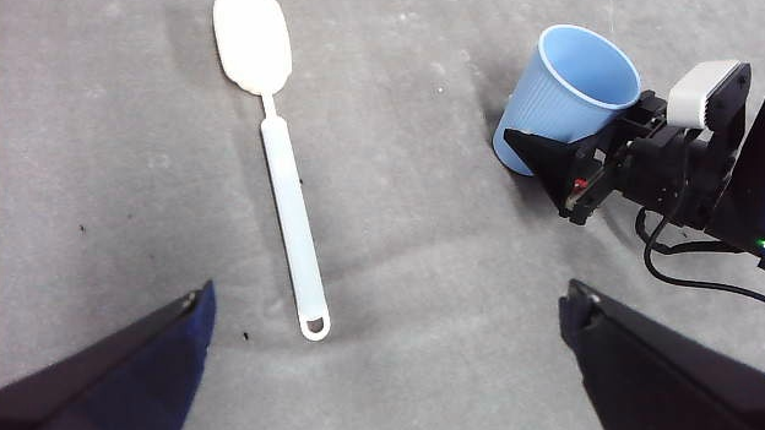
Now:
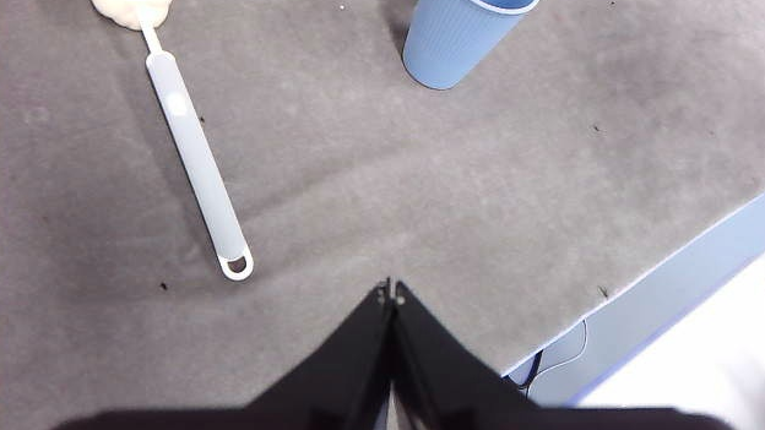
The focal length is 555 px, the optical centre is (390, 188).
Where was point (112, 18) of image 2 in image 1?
[237, 83]
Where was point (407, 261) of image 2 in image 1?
[478, 345]
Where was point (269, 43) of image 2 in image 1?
[369, 117]
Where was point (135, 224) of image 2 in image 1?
[229, 273]
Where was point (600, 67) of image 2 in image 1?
hidden
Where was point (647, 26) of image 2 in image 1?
hidden
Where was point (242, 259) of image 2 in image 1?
[320, 319]
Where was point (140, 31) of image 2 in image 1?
[259, 96]
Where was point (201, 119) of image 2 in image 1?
[301, 181]
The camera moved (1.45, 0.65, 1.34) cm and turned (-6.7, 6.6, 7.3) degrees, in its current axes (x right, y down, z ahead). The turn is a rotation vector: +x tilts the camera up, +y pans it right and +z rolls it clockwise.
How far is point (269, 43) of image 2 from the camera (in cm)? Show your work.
In image 1: (369, 117)
Lens distortion: small
Corrected for the turn = (369, 117) rotated by (6.7, -6.6, -7.3) degrees = (290, 56)
Parallax in x = 290 - 269 = 21 px
Pixels from centre = 290 - 390 = -100 px
Depth = (focal length × move right - pixels from centre × move ahead) / parallax = (555 × 1.45 - (-100) × 1.34) / 21 = (804.75 - (-134)) / 21 = 938.75 / 21 = 44.7 cm
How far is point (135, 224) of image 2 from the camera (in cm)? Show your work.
In image 1: (229, 273)
Lens distortion: small
Corrected for the turn = (229, 273) rotated by (6.7, -6.6, -7.3) degrees = (168, 234)
Parallax in x = 168 - 135 = 33 px
Pixels from centre = 168 - 390 = -222 px
Depth = (focal length × move right - pixels from centre × move ahead) / parallax = (555 × 1.45 - (-222) × 1.34) / 33 = (804.75 - (-297.48)) / 33 = 1102.23 / 33 = 33.4 cm
